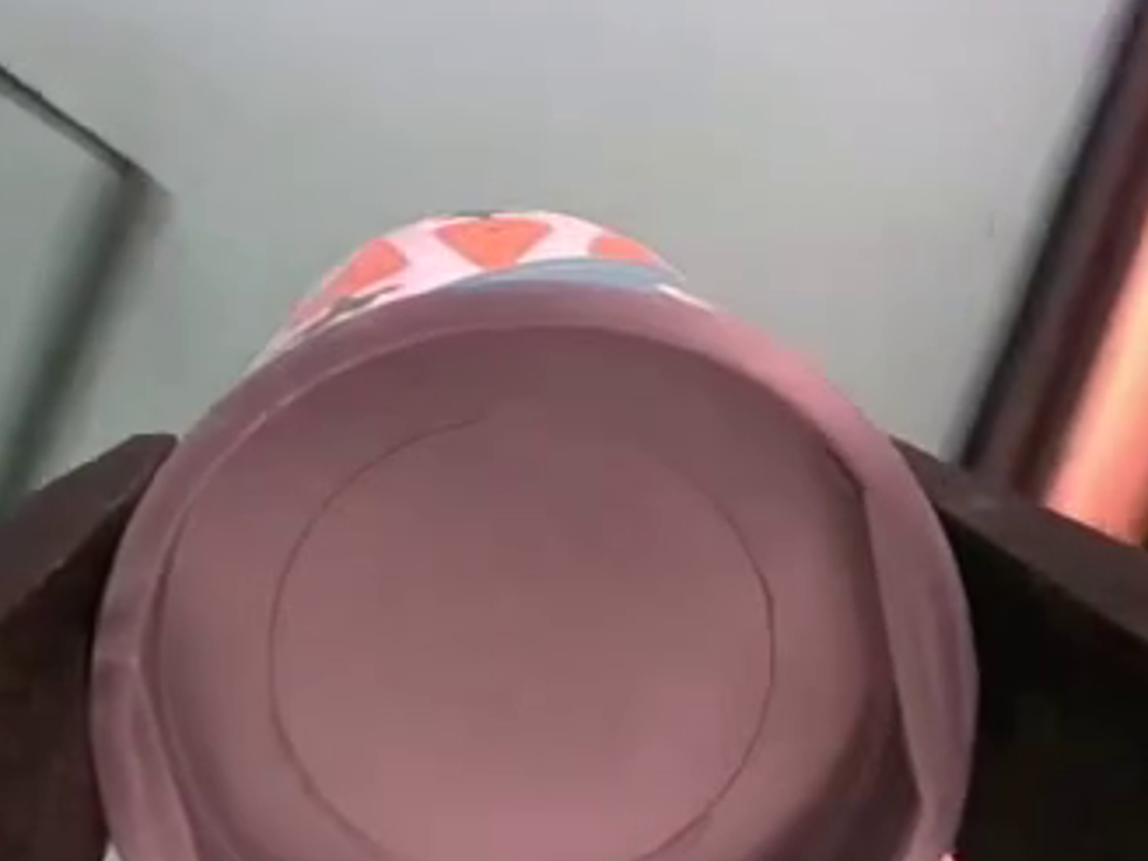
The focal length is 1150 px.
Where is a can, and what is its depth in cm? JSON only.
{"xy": [530, 656], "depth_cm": 9.1}
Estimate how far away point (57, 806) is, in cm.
7.9
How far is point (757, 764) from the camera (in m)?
0.092
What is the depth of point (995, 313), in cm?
28.2
